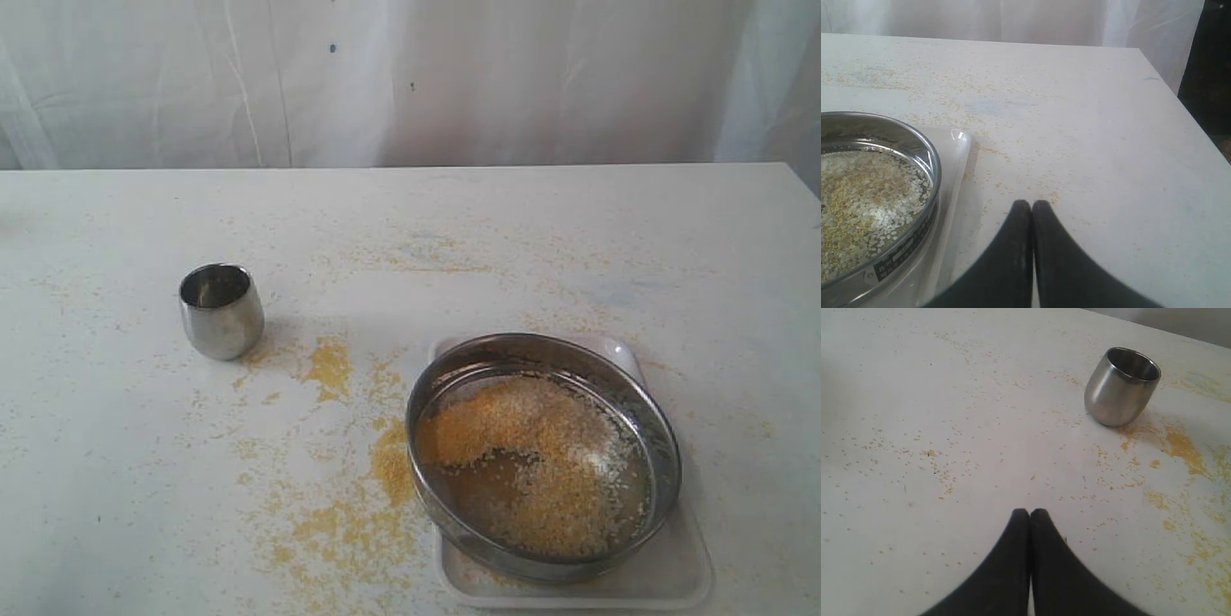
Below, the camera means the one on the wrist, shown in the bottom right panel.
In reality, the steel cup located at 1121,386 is 6.9 cm wide.
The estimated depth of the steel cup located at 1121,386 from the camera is 33.6 cm.
